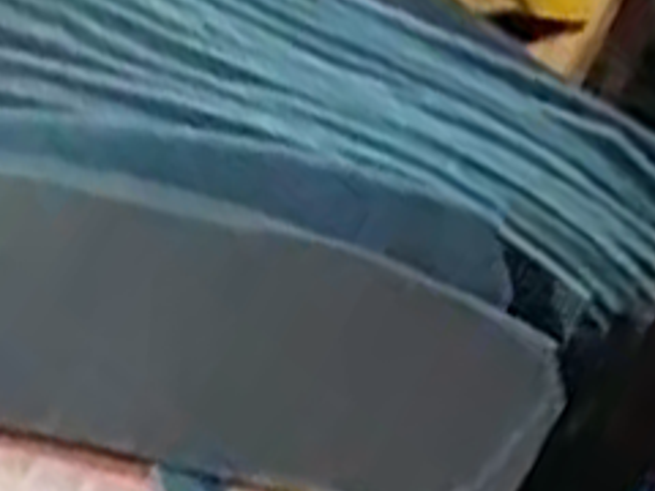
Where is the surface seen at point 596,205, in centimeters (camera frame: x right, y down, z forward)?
(8.4, -1.2, 62.4)

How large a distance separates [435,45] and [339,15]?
1.33 inches

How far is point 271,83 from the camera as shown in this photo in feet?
2.029

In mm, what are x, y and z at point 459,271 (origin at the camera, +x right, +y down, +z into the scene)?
(38, 7, 573)

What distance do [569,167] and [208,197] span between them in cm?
11.8

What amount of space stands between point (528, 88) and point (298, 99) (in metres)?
0.089

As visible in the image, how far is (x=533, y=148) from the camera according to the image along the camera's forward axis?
0.633m

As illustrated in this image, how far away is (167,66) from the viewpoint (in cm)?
62.5

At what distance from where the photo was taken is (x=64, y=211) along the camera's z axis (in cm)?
61.1

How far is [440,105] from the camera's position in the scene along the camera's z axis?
24.90 inches

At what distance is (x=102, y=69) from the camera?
627mm

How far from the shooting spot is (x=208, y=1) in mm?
646

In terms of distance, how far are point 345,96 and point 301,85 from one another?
0.046ft

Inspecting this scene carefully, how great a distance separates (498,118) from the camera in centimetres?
63.7

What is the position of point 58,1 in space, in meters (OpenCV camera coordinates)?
(-0.086, -0.078, 0.650)

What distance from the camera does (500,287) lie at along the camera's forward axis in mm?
576
